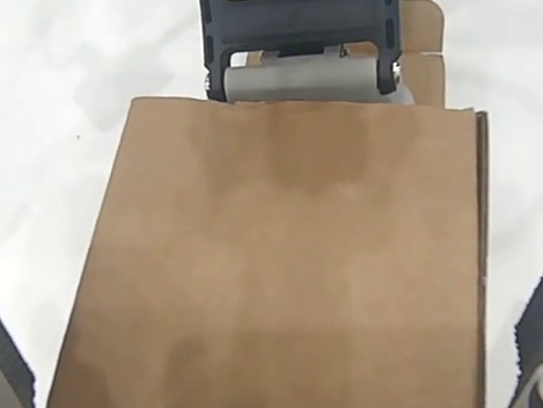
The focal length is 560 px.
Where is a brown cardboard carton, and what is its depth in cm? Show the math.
Pixel: (281, 345)
Endpoints: (91, 246), (483, 311)
Size in pixels = sqrt((483 - 91)^2 + (311 - 246)^2) = 397 px
Real size: about 7.8 cm
Distance from the camera = focal length * real size / size in pixels = 560 * 7.8 / 397 = 11.0 cm
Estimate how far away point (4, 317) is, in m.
0.20
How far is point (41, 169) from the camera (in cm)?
23.1
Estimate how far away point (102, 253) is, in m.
0.12
